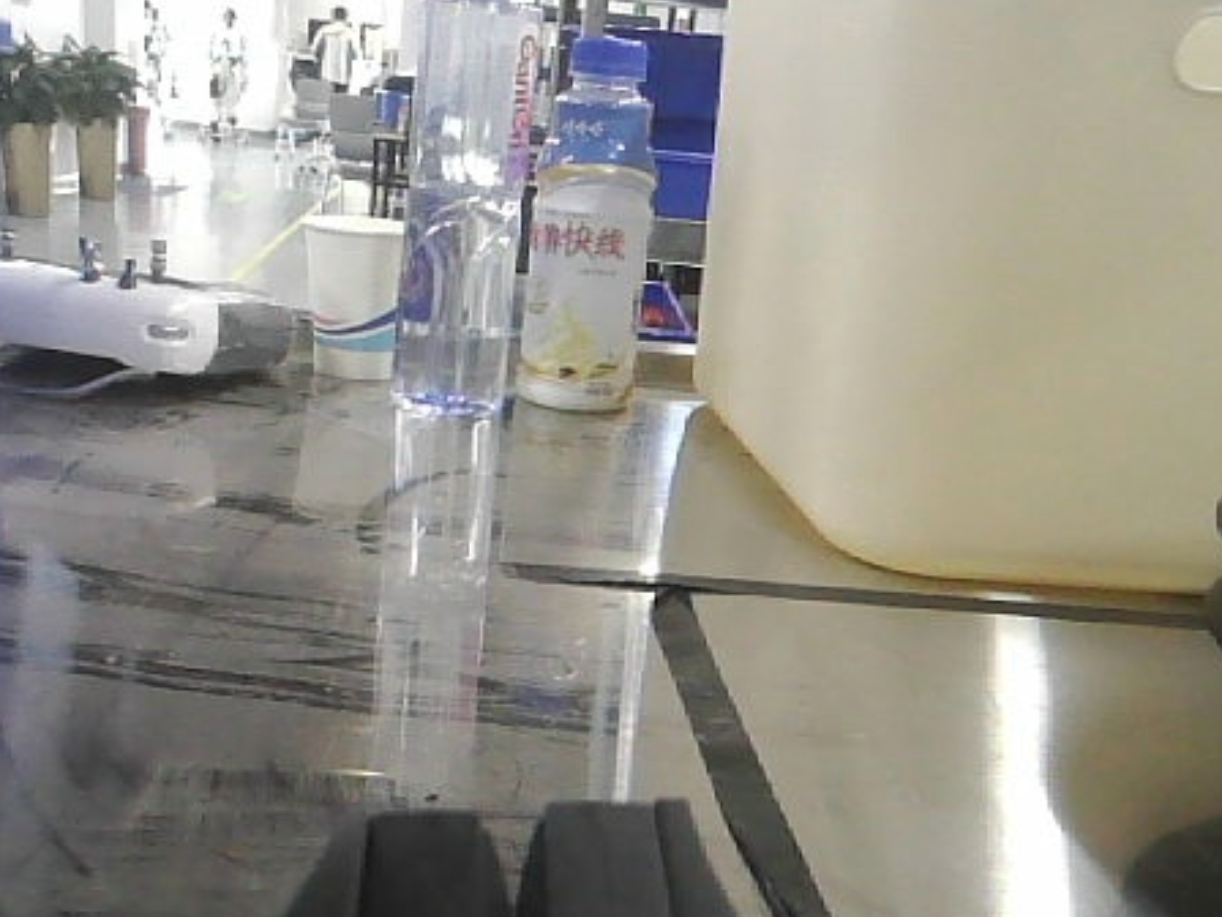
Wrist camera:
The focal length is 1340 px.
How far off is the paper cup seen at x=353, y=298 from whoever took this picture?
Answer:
Along the camera's viewing axis, the paper cup seen at x=353, y=298 is 28.3 inches out.
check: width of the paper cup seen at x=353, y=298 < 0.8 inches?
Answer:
no
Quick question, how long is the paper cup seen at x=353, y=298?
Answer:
Measured end to end, the paper cup seen at x=353, y=298 is approximately 3.4 inches.
